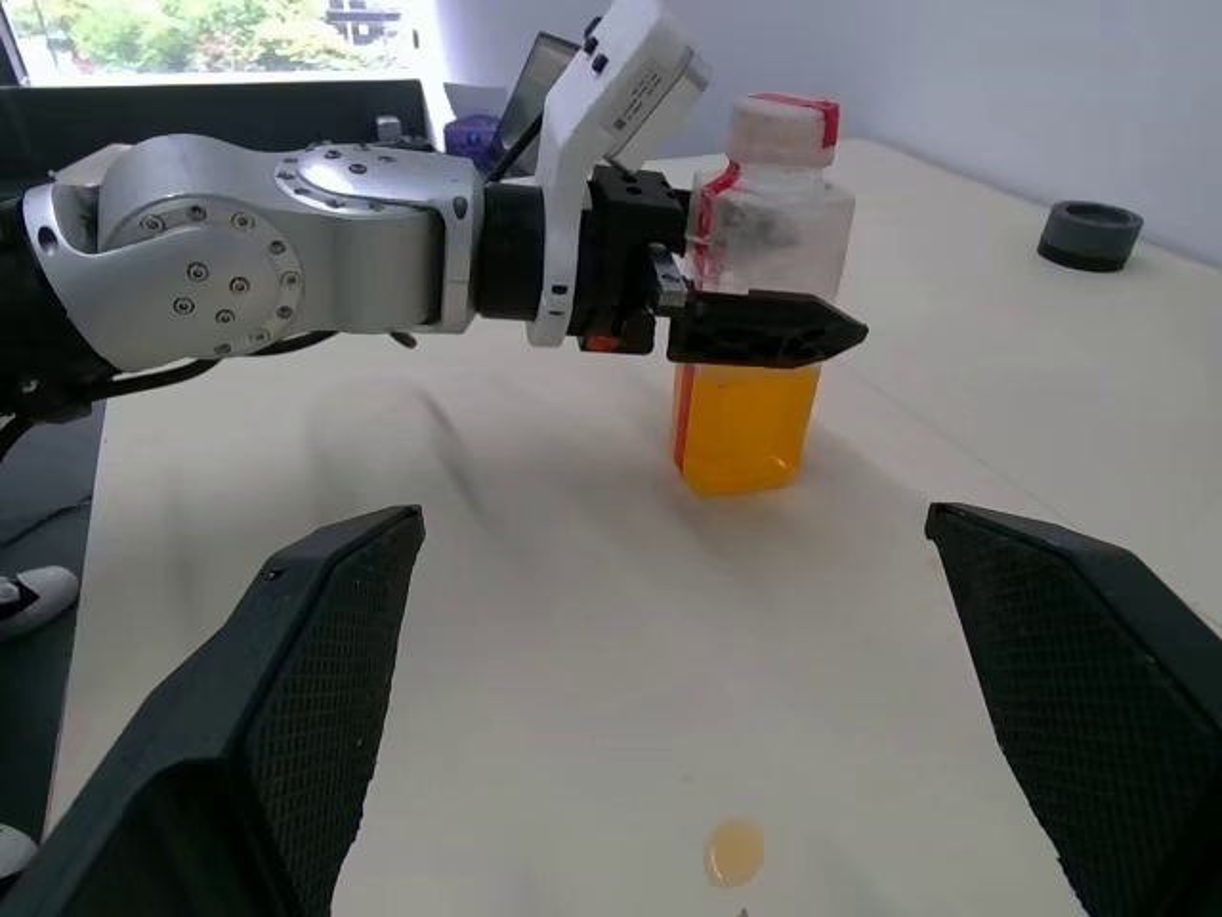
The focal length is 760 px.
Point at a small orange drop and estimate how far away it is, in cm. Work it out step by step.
Pixel: (736, 849)
Endpoints: (705, 853), (764, 853)
Apparent span = 764 - 705 = 59 px
Physical span ~ 1.7 cm
Depth = focal length * physical span / apparent span = 760 * 1.7 / 59 = 21.9 cm
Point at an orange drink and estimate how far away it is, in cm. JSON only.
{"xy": [745, 423], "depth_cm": 32.1}
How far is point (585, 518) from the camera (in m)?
0.334
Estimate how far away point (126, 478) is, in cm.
35.0
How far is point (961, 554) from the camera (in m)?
0.096
